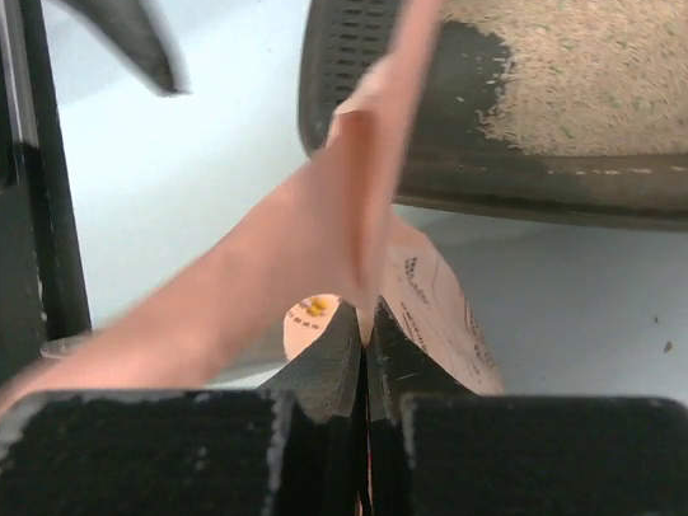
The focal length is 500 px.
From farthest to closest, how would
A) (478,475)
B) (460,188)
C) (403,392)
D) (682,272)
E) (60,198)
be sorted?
1. (60,198)
2. (682,272)
3. (460,188)
4. (403,392)
5. (478,475)

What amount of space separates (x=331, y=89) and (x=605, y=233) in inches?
8.73

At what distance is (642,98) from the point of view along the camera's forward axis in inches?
13.97

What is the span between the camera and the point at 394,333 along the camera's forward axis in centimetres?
10.9

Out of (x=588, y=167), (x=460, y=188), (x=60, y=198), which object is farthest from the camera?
(x=60, y=198)

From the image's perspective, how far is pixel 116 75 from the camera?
1.571 ft

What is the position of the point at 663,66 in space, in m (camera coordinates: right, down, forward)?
(0.239, -0.144, 0.355)

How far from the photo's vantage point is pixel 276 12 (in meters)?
0.45

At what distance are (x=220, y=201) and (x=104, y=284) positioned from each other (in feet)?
0.41

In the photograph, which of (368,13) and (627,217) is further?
(368,13)

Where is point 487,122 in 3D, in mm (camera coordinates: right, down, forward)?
(113, -106, 383)

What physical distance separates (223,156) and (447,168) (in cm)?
21.8

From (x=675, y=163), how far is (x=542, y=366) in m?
0.16

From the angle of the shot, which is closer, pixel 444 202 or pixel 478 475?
pixel 478 475

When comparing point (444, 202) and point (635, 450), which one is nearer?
point (635, 450)

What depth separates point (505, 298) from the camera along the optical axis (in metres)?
0.36

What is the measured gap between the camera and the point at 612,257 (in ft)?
1.14

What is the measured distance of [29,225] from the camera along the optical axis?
0.47 m

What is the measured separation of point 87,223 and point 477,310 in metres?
0.35

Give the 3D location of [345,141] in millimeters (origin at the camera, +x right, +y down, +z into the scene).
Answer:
(0, -25, 105)

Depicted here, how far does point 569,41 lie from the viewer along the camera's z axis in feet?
1.23

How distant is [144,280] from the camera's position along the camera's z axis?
0.43m
